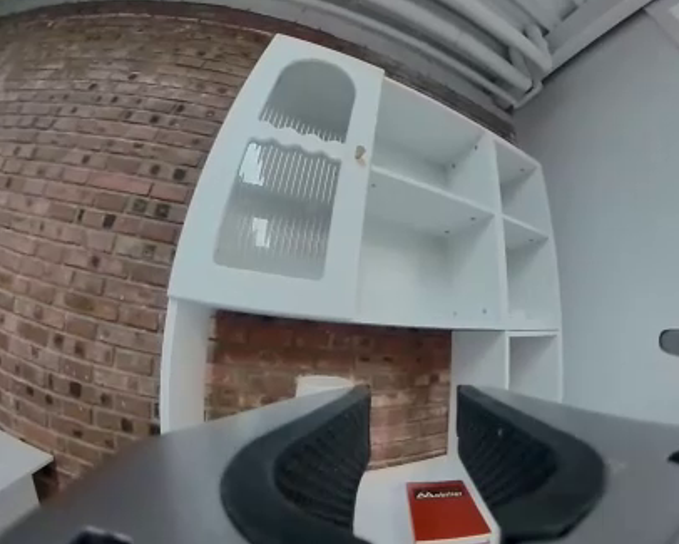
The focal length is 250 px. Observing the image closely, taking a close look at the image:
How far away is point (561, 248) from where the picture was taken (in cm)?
89.8

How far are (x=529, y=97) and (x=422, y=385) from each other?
1606 mm

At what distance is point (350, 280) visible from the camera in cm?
45.0

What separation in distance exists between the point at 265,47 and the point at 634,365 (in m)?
2.00

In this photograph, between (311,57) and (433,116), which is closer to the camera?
(311,57)

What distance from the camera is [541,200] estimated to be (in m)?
0.71

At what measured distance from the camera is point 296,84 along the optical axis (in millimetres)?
506

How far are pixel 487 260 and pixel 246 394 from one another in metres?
0.76

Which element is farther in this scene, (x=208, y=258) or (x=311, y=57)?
(x=311, y=57)

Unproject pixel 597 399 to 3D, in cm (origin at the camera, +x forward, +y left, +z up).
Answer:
(62.0, -100.5, -56.0)

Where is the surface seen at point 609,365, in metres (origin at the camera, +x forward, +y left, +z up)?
(0.605, -1.038, -0.409)

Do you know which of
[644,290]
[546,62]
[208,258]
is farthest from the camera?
[546,62]

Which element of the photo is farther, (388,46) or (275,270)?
(388,46)

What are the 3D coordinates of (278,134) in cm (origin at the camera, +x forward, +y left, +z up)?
(46.9, 12.9, 26.4)

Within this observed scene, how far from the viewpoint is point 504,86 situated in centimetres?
103.2

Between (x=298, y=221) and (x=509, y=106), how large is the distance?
1729mm

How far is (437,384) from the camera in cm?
79.5

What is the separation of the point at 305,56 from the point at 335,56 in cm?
8.1

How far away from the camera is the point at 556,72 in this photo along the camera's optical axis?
89.8 centimetres

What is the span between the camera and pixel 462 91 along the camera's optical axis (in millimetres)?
1167

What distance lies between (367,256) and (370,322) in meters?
0.31

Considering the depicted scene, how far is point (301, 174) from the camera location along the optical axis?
47.1 centimetres

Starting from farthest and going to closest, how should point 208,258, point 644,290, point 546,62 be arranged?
point 546,62 > point 644,290 > point 208,258
